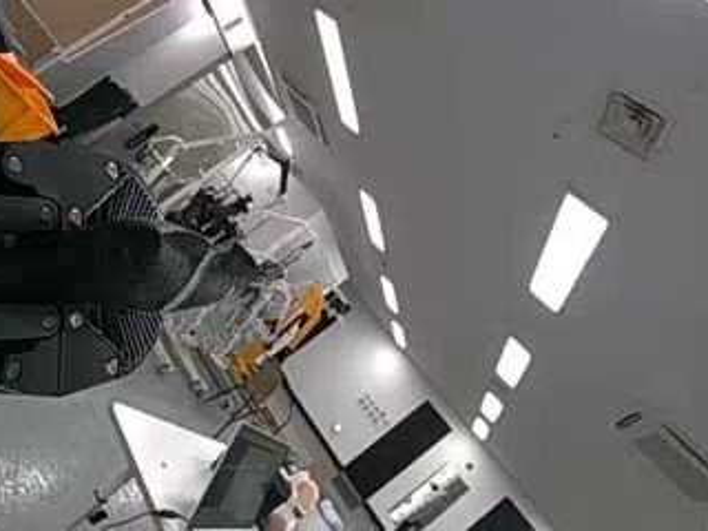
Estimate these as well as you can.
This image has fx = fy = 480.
Of the two, pixel 680,350 and pixel 582,43, the farther is pixel 680,350.
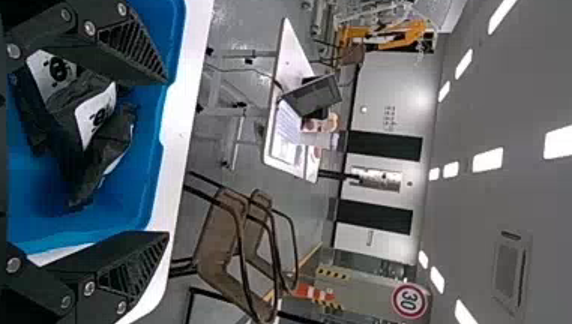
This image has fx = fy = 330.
Of the two, pixel 523,143 and pixel 547,296, the farther is pixel 523,143.
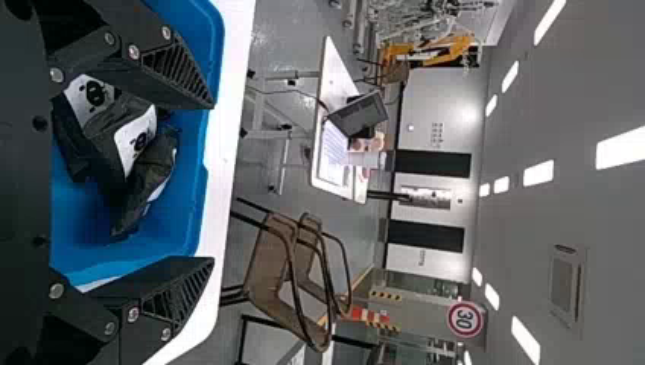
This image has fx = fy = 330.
Of the two, pixel 487,350 and pixel 221,131, the farther is pixel 487,350.
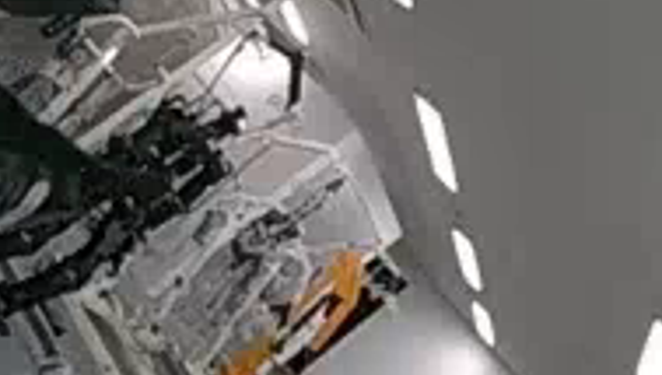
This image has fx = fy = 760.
Of the two, pixel 145,212 and pixel 635,247, the farther is pixel 635,247.
